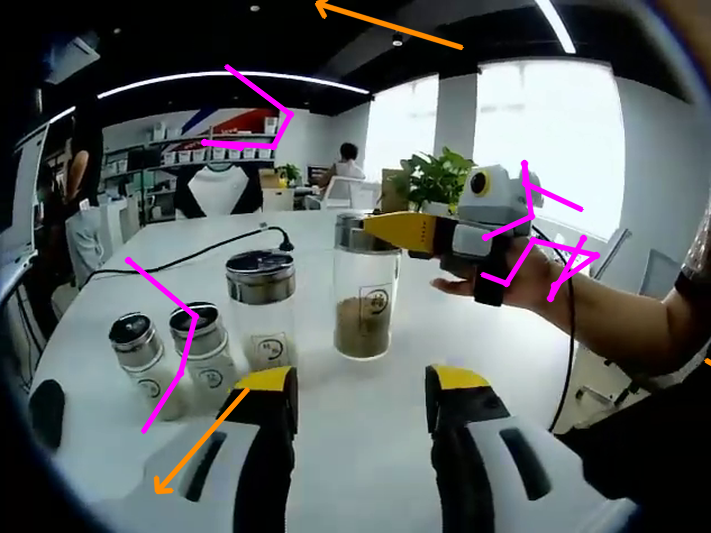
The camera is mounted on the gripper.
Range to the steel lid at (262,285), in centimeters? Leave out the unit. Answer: 15.0
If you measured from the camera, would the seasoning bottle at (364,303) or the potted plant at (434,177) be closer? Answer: seasoning bottle
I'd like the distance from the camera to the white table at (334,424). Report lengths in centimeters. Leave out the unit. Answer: 16.3
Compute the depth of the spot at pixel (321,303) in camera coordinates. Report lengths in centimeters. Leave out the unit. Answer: 35.0
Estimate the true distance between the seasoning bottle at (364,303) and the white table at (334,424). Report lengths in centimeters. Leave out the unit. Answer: 10.7
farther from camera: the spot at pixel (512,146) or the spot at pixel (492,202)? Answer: spot at pixel (512,146)
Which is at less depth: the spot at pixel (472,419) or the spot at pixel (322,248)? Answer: spot at pixel (472,419)
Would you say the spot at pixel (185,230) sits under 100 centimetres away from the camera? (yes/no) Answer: Yes.
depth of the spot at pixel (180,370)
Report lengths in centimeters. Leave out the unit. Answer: 18.0
